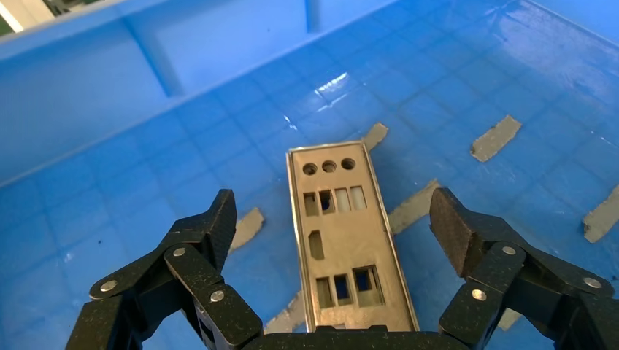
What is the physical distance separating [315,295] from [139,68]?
181 mm

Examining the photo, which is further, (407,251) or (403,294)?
(407,251)

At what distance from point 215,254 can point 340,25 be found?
0.234m

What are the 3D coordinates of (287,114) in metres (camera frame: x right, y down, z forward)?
(-0.016, -0.048, 0.233)

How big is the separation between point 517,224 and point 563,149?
7.1 cm

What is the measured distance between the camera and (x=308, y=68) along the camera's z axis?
0.255 meters

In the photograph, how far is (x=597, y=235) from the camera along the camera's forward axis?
17.7 cm

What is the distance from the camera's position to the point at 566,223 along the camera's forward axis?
0.600 feet

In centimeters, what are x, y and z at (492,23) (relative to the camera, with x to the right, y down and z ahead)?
(16.1, -13.7, 27.8)

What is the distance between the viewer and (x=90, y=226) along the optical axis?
19.3cm

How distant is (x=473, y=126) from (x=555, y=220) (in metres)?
0.078

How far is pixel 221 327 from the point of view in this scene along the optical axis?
76 millimetres

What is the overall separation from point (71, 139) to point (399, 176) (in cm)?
22.1

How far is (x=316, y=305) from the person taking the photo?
5.75 inches

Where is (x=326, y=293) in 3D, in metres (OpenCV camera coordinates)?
(0.008, 0.055, 0.152)

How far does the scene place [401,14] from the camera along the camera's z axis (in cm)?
28.9

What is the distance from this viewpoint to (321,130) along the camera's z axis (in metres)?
0.225

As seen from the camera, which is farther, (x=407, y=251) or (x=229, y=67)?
(x=229, y=67)

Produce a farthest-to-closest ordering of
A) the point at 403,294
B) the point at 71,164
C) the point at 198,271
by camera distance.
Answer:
the point at 71,164
the point at 403,294
the point at 198,271

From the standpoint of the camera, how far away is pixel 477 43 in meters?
0.266

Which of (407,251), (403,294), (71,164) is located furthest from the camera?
(71,164)

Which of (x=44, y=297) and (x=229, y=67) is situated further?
(x=229, y=67)
